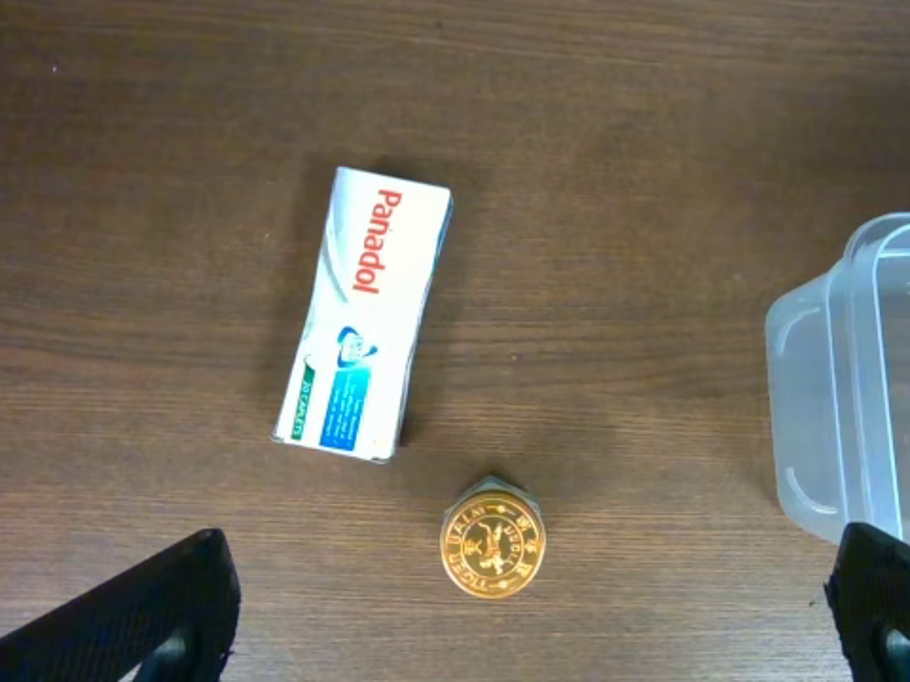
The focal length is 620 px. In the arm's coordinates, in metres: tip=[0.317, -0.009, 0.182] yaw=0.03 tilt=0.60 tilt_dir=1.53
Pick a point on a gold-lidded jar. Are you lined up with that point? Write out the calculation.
Gold-lidded jar: pixel (493, 542)
Going straight down, the gripper lands at: (515, 474)
Offset right in the image ≈ -0.008 m
Offset up in the image ≈ -0.021 m
Image right, in the arm's axes = (cos(yaw), sin(yaw)) = (cos(0.03), sin(0.03)) = (1.000, 0.030)
Image up, in the arm's axes = (-sin(yaw), cos(yaw)) = (-0.030, 1.000)
Move = offset right · image right + offset up · image up = -0.008 · (1.000, 0.030) + (-0.021) · (-0.030, 1.000) = (-0.007, -0.021) m
Goal = tip + move = (0.317, -0.009) + (-0.007, -0.021) = (0.310, -0.030) m
Distance to move = √((-0.007)² + (-0.021)²) = 0.022 m
Lined up (within 0.02 m)? 0.022 ≥ 0.02, so no
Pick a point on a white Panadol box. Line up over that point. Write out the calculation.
White Panadol box: pixel (368, 313)
Going straight down, the gripper lands at: (515, 474)
Offset right in the image ≈ -0.063 m
Offset up in the image ≈ 0.068 m
Image right, in the arm's axes = (cos(yaw), sin(yaw)) = (cos(0.03), sin(0.03)) = (1.000, 0.030)
Image up, in the arm's axes = (-sin(yaw), cos(yaw)) = (-0.030, 1.000)
Move = offset right · image right + offset up · image up = -0.063 · (1.000, 0.030) + 0.068 · (-0.030, 1.000) = (-0.065, 0.066) m
Goal = tip + move = (0.317, -0.009) + (-0.065, 0.066) = (0.252, 0.057) m
Distance to move = √((-0.065)² + 0.066²) = 0.093 m
Already lined up (within 0.02 m)? 0.093 ≥ 0.02, so no
